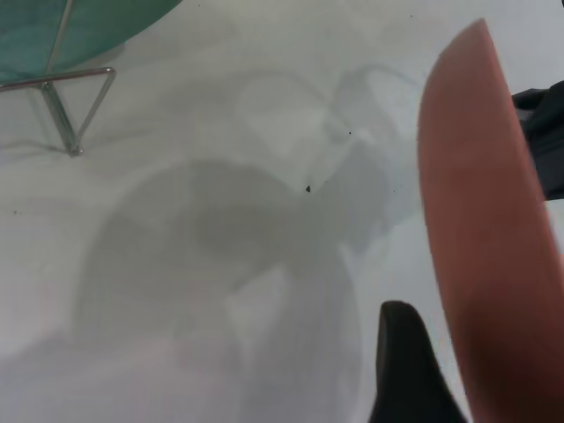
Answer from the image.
Operator: The plate rack at pixel column 66, row 111 — depth? Answer in mm. Format: JSON
Robot: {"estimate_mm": 298}
Operator: Pixel column 300, row 151 or pixel column 91, row 226, farther from camera? Format: JSON
Robot: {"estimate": "pixel column 300, row 151"}
Operator: Give the 3D distance separating the plate rack at pixel column 66, row 111 and the teal plate at pixel column 53, row 35. Answer in mm. Format: JSON
Robot: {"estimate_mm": 44}
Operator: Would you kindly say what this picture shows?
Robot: It shows a reddish-pink, plate-like object next to dark gripper parts above a pale surface, with part of a teal-green rounded object and a metal wire frame in the upper left corner.
Operator: distance camera the teal plate at pixel column 53, row 35
Answer in mm. Format: JSON
Robot: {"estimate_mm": 268}
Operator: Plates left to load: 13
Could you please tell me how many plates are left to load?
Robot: There are 13 plates left to load.
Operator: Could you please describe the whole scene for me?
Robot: A pale, plain surface fills most of the view, with soft shadows across it and a few small dark specks. A reddish-pink, plate-like object seen at a steep angle is on the right, with dark gripper parts beside it. In the upper left, part of a teal-green rounded object sits by a thin metal wire frame.
